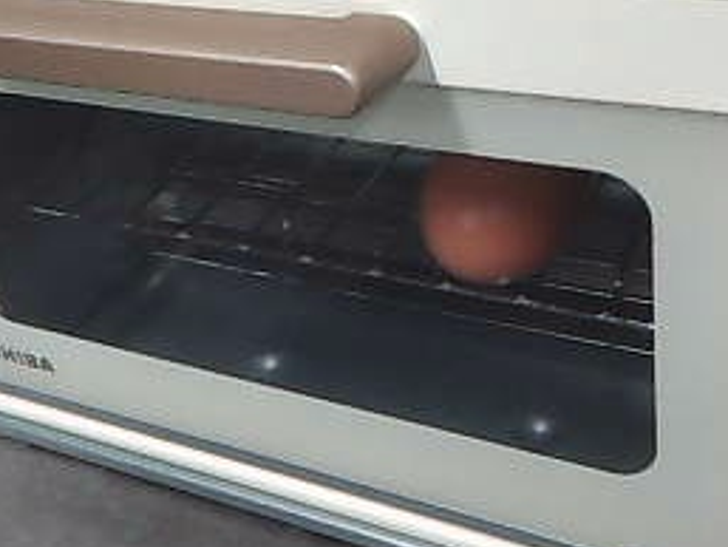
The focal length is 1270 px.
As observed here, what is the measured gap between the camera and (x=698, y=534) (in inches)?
12.44

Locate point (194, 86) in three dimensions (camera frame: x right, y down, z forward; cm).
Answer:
(-3.5, -3.9, 26.6)

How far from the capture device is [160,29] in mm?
274

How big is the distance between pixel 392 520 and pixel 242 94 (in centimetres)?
15.6

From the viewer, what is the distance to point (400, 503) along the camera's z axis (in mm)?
366

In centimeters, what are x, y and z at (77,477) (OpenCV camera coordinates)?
(-10.1, 7.3, 44.6)

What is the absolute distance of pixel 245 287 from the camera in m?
0.49

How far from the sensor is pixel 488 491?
13.56 inches

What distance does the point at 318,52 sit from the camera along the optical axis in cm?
25.3

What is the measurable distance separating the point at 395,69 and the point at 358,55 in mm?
10

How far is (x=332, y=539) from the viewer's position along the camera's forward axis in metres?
0.41

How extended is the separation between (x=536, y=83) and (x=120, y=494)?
0.796ft

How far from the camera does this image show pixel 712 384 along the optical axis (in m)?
0.29

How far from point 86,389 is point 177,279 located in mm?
94

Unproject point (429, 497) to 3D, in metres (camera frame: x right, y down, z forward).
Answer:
(0.018, 0.063, 0.358)

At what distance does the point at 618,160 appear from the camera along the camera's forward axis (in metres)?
0.26
